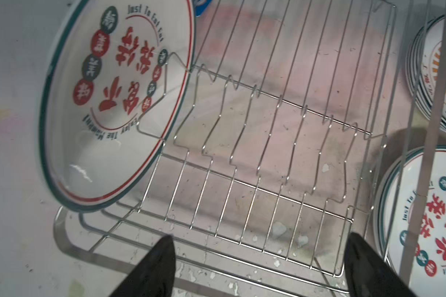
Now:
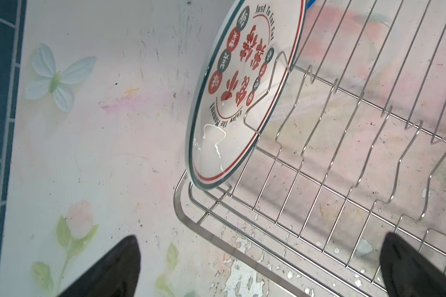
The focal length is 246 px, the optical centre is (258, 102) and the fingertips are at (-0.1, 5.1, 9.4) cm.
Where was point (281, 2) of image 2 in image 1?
[161, 1]
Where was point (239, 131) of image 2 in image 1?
[136, 141]
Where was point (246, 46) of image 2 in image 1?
[124, 49]
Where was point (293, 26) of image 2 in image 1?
[184, 26]
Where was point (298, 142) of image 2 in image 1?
[202, 142]
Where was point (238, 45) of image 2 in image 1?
[110, 49]
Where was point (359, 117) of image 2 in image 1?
[263, 109]
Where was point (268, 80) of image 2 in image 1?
[163, 83]
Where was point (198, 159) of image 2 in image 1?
[75, 179]
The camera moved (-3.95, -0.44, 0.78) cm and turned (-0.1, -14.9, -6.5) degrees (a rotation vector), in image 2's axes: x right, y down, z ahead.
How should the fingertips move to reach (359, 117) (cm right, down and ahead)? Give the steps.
Match in image 1: (263, 109)
Lens distortion: small
Without the rotation = (263, 109) rotated by (0.1, 14.9, 6.5) degrees = (328, 113)
Parallax in x = 328 - 359 = -31 px
Pixels from centre = 328 - 258 = 70 px
Depth = (focal length * move right - pixels from centre * move ahead) / parallax = (246 * (-3.95) - 70 * 0.78) / (-31) = (-971.7 - 54.6) / (-31) = -1026.3 / (-31) = 33.1 cm
Right of the camera = (x - centre x) * depth / focal length = (359 - 258) * 33.1 / 246 = 13.6 cm
Down from the camera = (y - centre y) * depth / focal length = (117 - 102) * 33.1 / 246 = 2.0 cm
Offset = (right, down, depth) - fingertips = (13.6, 2.0, 33.1) - (-0.1, 5.1, 9.4) = (13.7, -3.1, 23.7) cm
Would the fingertips close on that exact spot? no
